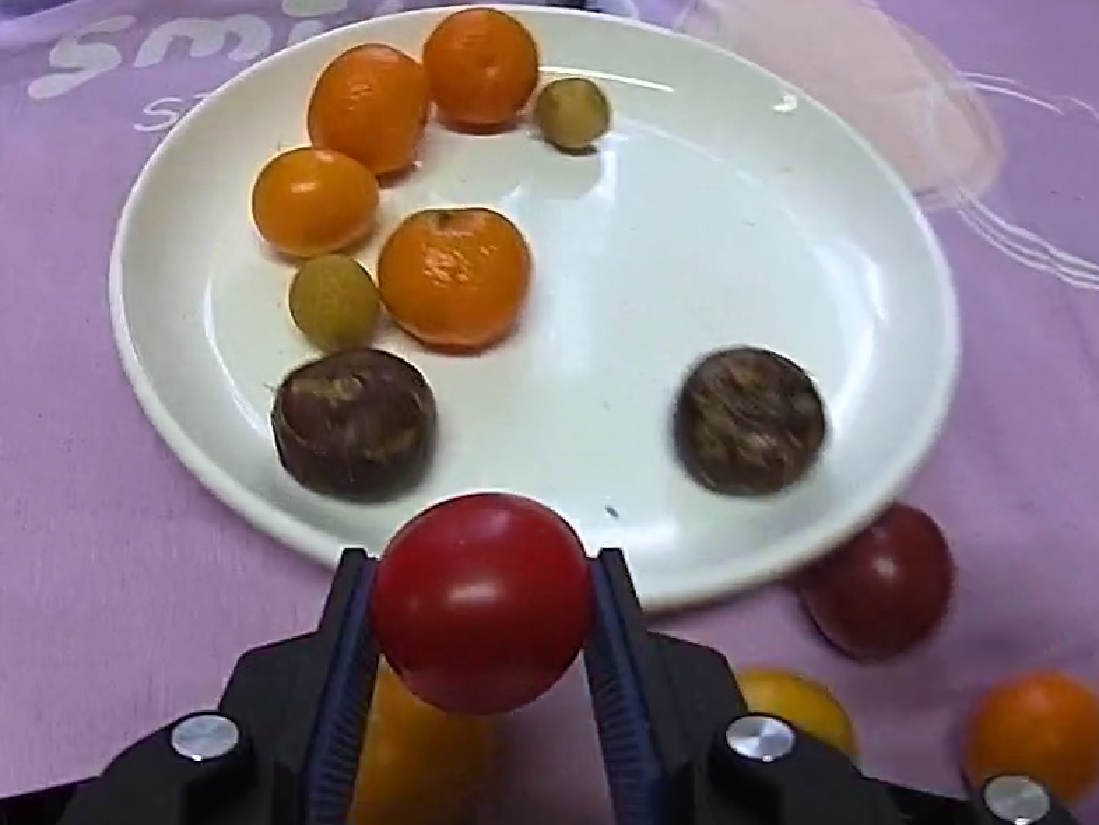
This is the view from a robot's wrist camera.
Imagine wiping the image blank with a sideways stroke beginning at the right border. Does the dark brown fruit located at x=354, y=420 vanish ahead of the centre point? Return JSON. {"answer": "no"}
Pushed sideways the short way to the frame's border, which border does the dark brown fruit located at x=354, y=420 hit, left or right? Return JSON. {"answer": "left"}
